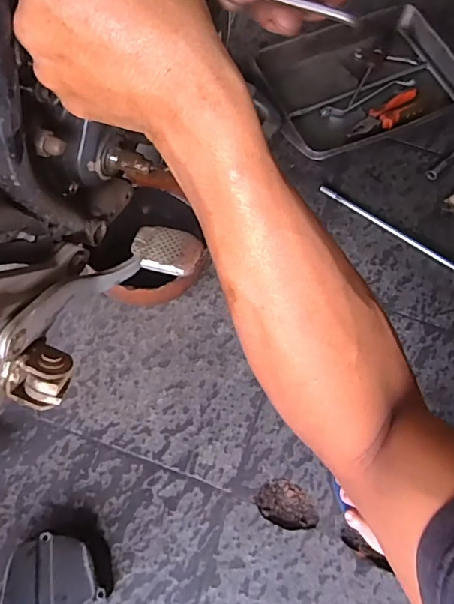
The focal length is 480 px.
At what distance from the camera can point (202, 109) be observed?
21.8 cm

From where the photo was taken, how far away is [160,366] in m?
0.660

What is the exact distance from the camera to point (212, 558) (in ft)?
1.950

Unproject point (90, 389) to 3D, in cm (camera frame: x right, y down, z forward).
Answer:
(-17.7, 11.1, 65.0)

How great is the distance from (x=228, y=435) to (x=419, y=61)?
0.706m

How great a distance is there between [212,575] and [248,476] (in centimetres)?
11.0

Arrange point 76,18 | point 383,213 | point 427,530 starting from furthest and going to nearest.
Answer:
point 383,213 > point 427,530 > point 76,18

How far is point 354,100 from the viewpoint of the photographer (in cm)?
77.1

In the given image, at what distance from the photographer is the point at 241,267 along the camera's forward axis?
255mm

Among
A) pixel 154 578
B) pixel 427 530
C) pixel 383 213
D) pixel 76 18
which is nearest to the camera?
pixel 76 18

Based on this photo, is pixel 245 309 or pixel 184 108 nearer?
pixel 184 108

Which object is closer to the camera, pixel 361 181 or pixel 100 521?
pixel 100 521

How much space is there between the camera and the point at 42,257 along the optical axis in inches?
13.09

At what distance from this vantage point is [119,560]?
59.1cm

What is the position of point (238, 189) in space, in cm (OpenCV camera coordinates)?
(0.6, -5.6, 23.1)

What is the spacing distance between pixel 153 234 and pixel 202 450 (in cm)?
33.7

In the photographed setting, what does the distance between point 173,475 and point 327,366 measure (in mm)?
416

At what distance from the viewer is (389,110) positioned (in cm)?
74.5

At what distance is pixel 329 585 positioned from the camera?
1.922 feet

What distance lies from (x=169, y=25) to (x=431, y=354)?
58.5 cm

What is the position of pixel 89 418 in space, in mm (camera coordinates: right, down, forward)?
(-173, 145, 639)

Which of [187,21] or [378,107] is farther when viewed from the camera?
[378,107]

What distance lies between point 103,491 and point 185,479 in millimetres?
99
